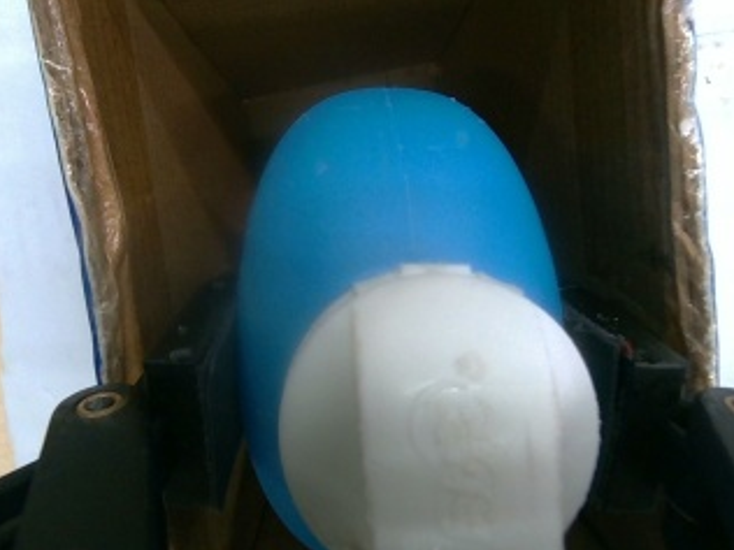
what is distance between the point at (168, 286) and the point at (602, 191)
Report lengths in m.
Around 0.084 m, point to point.
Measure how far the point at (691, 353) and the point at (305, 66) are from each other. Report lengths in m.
Estimated: 0.173 m.
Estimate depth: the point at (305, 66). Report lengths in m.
0.198 m.
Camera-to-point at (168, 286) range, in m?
Somewhere near 0.085 m.
